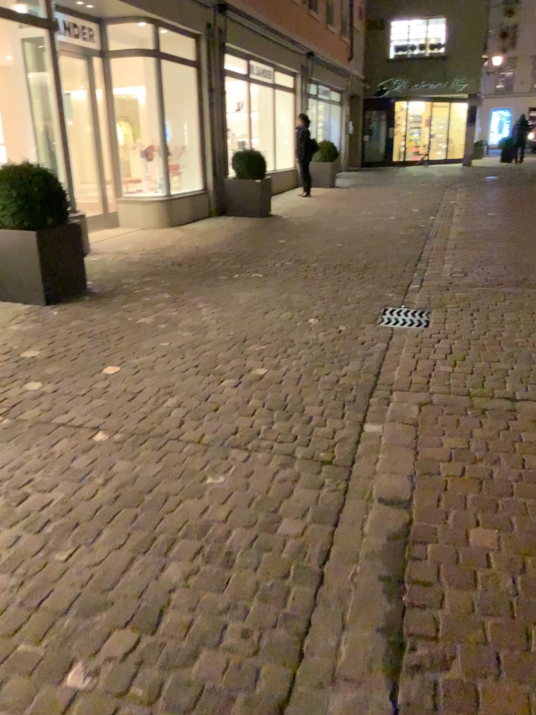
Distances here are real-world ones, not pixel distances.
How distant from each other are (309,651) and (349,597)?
0.23 meters

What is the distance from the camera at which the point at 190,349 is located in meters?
3.80

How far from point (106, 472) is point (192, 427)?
0.50m

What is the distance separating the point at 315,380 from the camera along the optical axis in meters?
3.34

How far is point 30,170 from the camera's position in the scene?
4.67 meters

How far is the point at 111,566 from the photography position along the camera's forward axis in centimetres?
189

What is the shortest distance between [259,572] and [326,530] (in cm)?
32

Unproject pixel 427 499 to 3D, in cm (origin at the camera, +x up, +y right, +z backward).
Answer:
(-57, 61, -224)

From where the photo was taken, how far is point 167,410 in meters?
2.97

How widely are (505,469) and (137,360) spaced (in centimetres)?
217

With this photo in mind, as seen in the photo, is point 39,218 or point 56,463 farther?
point 39,218

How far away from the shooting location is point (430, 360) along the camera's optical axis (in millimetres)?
3607

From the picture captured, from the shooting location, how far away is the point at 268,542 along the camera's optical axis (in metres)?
2.01

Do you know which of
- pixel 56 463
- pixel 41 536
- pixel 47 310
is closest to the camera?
pixel 41 536

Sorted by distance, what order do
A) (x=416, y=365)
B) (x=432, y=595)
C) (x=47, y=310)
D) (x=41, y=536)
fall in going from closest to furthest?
(x=432, y=595) → (x=41, y=536) → (x=416, y=365) → (x=47, y=310)

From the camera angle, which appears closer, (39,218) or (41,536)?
(41,536)

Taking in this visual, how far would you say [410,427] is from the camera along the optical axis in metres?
2.81

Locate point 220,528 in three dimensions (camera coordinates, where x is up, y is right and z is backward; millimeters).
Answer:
(-624, -162, -2076)

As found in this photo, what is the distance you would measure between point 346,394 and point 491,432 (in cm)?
77

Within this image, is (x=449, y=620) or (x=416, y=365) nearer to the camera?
(x=449, y=620)

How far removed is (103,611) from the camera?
5.62 feet

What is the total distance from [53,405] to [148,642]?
169cm

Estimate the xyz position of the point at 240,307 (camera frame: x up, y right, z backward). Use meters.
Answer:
(0.33, -0.21, -4.68)
